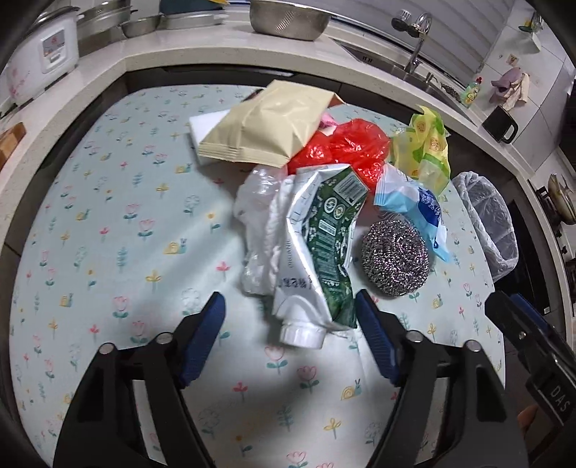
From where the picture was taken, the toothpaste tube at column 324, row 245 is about 15cm away.
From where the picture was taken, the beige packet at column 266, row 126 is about 16cm away.
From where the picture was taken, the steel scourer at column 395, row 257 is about 17cm away.
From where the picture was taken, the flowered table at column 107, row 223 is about 17cm away.
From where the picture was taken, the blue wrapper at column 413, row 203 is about 20cm away.
